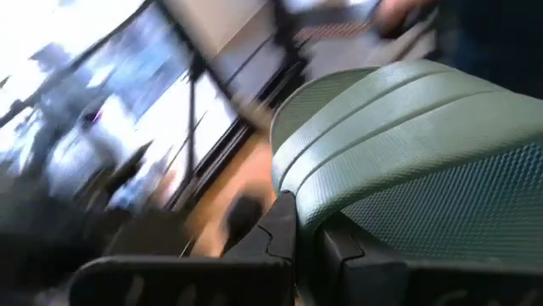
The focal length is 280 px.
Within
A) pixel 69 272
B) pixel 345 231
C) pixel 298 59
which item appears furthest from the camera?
pixel 298 59

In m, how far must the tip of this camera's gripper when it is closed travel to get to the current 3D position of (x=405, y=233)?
0.051

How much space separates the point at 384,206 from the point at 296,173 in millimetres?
53

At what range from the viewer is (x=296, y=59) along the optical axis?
0.772m

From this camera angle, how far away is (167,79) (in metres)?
2.379

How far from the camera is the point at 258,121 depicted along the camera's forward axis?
2.175ft

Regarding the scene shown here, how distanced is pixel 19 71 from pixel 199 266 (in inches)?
106.79

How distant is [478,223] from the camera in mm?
112

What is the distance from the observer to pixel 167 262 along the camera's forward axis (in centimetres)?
3.6

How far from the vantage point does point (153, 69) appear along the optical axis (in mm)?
2324

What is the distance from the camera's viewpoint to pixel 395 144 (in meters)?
0.081

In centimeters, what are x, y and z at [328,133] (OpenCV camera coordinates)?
(2.0, -0.8, 10.0)

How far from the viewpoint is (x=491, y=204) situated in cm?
11.1

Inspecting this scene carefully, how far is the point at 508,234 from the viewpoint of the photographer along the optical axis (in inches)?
4.23

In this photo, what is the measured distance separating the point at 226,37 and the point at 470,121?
3.689m

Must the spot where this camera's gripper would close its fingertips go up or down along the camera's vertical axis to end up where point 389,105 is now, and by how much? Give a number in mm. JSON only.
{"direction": "up", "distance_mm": 36}

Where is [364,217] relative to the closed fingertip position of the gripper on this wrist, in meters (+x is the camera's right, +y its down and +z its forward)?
(0.032, 0.010, 0.017)

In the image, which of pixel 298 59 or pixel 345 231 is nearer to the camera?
pixel 345 231

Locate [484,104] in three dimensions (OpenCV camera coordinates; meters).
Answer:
(0.061, -0.014, 0.078)

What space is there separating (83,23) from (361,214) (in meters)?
2.729

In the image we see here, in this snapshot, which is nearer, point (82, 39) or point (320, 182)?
point (320, 182)

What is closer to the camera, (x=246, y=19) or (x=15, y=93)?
(x=15, y=93)

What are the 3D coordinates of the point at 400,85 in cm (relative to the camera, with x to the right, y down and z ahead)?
(4.5, -2.5, 9.7)

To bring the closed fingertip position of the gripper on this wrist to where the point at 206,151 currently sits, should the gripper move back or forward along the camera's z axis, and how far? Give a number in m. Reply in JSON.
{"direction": "forward", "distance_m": 0.606}

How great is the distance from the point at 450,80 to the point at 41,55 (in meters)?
2.728

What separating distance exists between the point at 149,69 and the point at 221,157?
6.592ft

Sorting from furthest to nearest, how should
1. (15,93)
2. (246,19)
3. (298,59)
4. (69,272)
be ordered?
(246,19) → (15,93) → (298,59) → (69,272)
